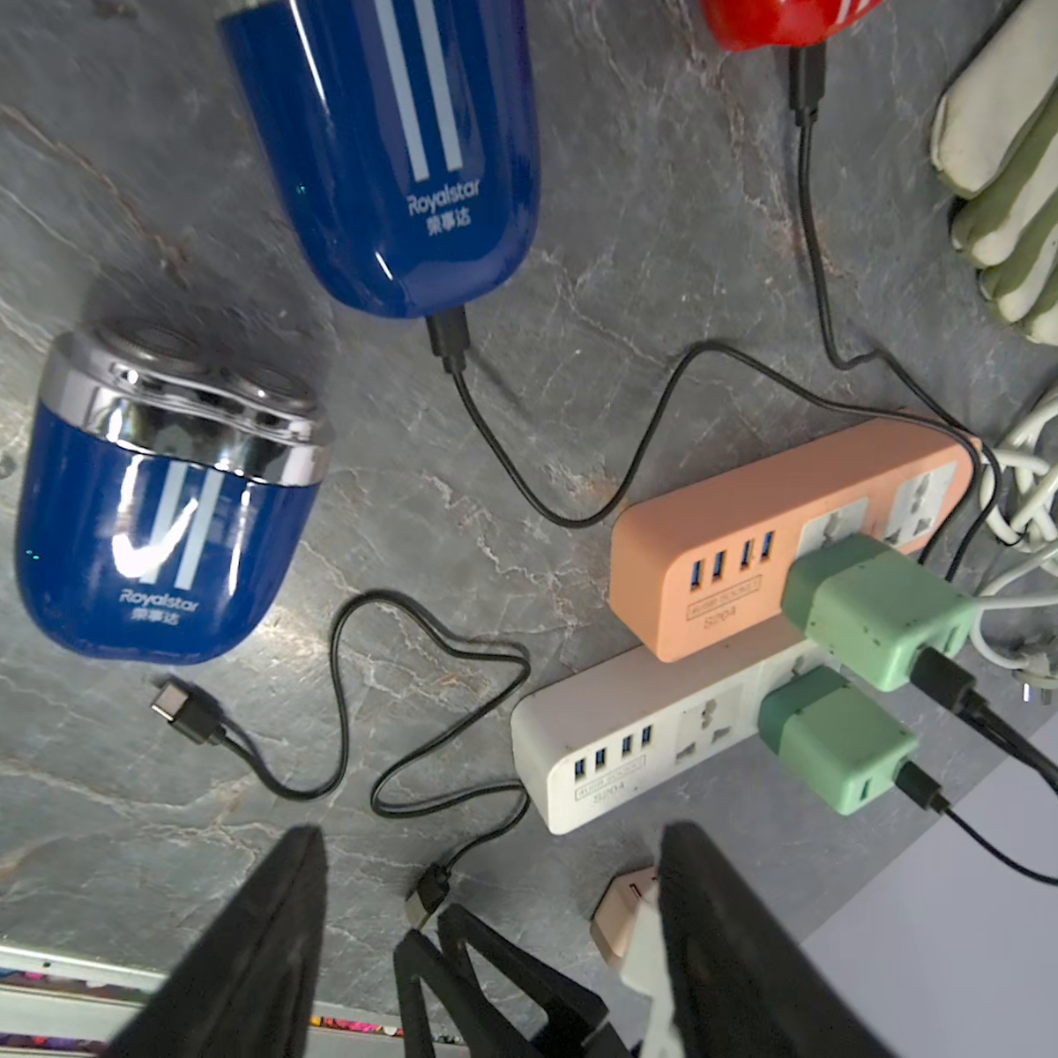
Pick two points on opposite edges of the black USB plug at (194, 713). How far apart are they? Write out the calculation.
Actual span: about 2.4 cm
Opposite edges: (160, 690), (226, 734)
Apparent span = sqrt((226 - 160)^2 + (734 - 690)^2) = 79 px
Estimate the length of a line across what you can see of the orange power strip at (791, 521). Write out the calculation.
Actual span: about 15.2 cm
Opposite edges: (610, 602), (960, 447)
Apparent span = sqrt((960 - 610)^2 + (602 - 447)^2) = 383 px
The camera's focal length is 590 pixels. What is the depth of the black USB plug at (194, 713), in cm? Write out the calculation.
Depth = focal length * actual span / apparent span = 590 * 2.4 / 79 = 17.9 cm
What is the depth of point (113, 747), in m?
0.178
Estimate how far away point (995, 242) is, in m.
0.209
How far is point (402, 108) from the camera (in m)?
0.105
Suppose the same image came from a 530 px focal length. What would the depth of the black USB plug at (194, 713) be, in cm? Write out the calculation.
Depth = focal length * actual span / apparent span = 530 * 2.4 / 79 = 16.1 cm
